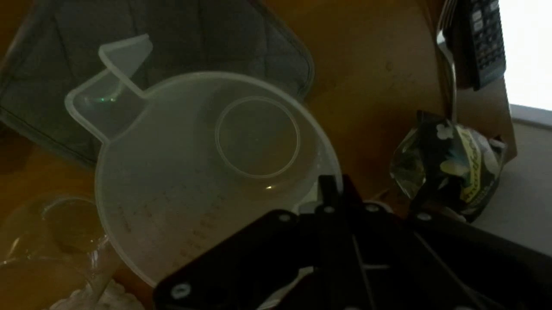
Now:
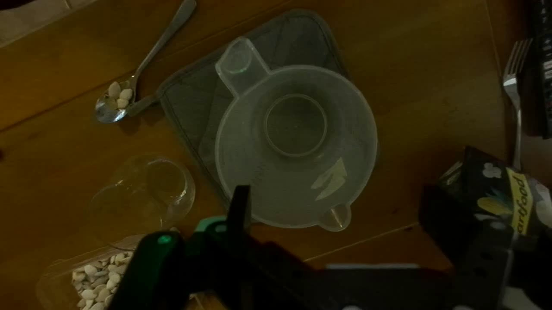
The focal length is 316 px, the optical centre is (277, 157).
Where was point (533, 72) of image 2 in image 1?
[461, 27]
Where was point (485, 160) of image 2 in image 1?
[436, 122]
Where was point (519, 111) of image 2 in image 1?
[453, 64]
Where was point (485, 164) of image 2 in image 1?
[437, 126]
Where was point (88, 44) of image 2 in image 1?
out of view
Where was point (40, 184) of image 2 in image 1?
out of view
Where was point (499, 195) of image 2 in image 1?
[456, 155]
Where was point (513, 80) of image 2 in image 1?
[442, 38]
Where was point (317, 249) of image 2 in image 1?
hidden
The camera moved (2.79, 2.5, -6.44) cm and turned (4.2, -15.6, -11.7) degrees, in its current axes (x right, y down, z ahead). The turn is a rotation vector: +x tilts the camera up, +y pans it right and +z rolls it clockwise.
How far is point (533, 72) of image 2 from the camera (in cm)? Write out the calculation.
Same point in image 1: (461, 27)
Lens distortion: small
Without the rotation = (461, 27) rotated by (-4.2, 15.6, 11.7) degrees = (622, 83)
Disparity in x = 622 - 533 = 89 px
Pixels from centre = 622 - 277 = 345 px
Depth = (focal length × move right - pixels from centre × move ahead) / disparity = (316 × 2.79 - 345 × (-6.44)) / 89 = (881.64 - (-2221.8)) / 89 = 3103.44 / 89 = 34.9 cm
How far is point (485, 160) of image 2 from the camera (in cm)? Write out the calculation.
Same point in image 1: (436, 122)
Lens distortion: small
Without the rotation = (436, 122) rotated by (-4.2, 15.6, 11.7) degrees = (566, 190)
Disparity in x = 566 - 485 = 81 px
Pixels from centre = 566 - 277 = 289 px
Depth = (focal length × move right - pixels from centre × move ahead) / disparity = (316 × 2.79 - 289 × (-6.44)) / 81 = (881.64 - (-1861.16)) / 81 = 2742.8 / 81 = 33.9 cm
